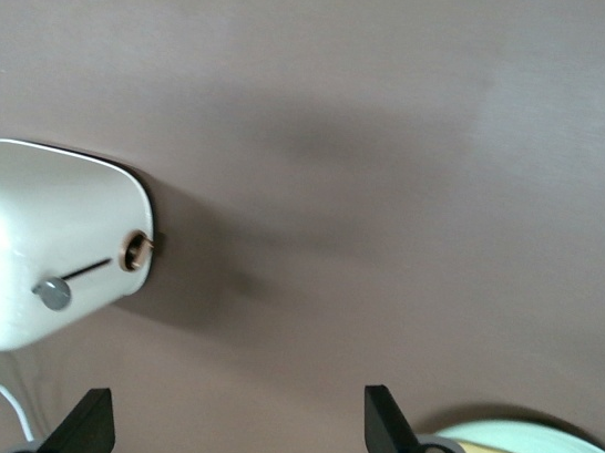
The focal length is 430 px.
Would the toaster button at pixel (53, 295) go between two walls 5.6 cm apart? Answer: Yes.
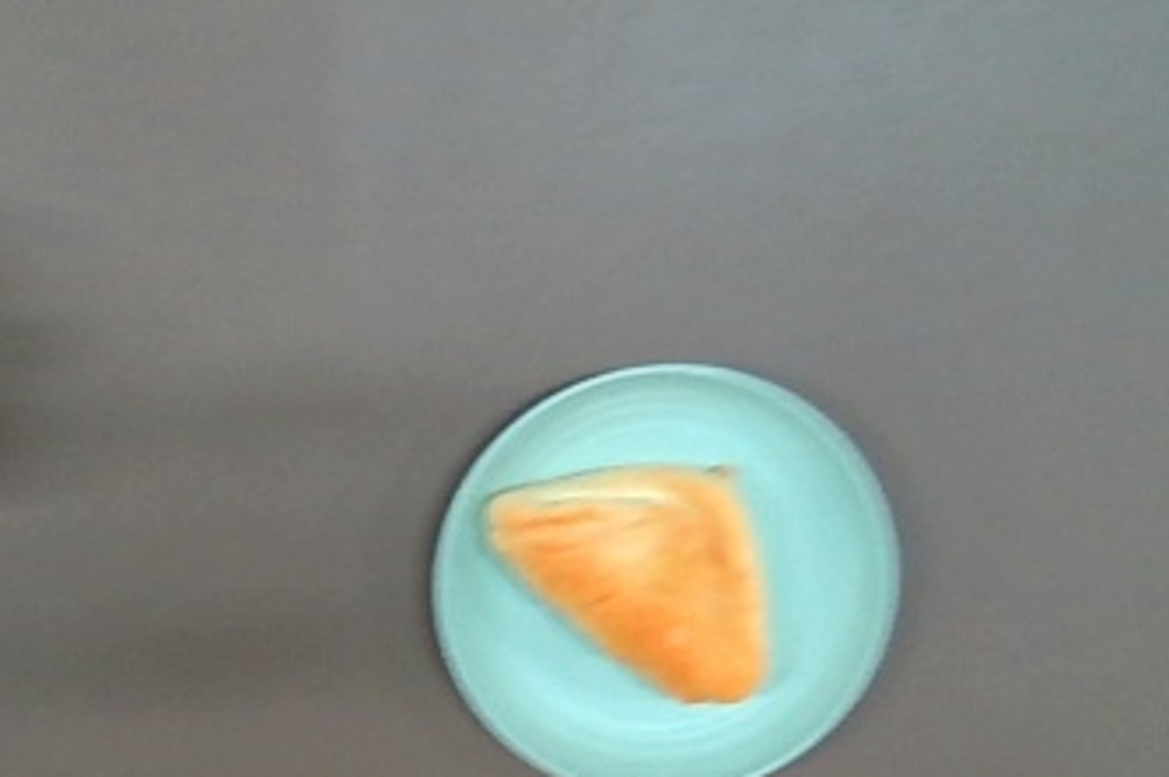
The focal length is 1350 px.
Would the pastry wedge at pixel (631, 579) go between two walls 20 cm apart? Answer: Yes.
